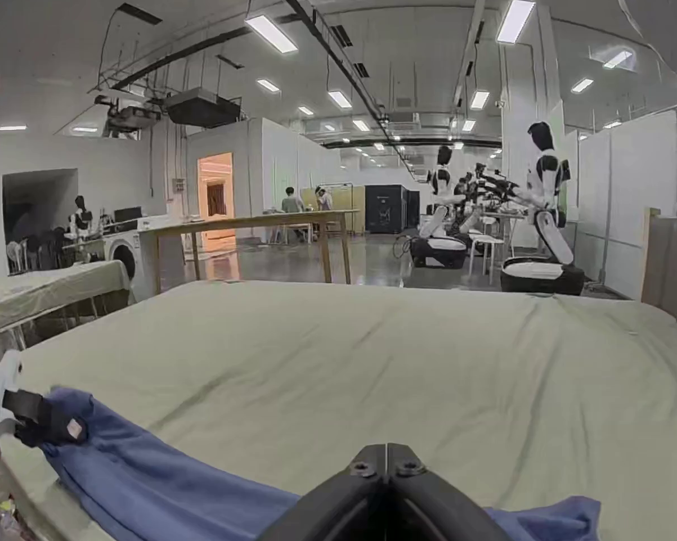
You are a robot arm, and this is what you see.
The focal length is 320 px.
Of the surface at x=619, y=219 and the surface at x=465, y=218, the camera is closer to the surface at x=619, y=219.
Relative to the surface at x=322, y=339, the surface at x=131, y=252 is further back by 1.82 metres.
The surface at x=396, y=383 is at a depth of 0.50 metres.
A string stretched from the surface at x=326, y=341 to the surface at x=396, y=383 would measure 0.24 metres.
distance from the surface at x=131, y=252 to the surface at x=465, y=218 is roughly 4.63 metres
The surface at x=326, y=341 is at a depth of 0.71 metres.
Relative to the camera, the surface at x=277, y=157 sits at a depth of 7.62 metres.
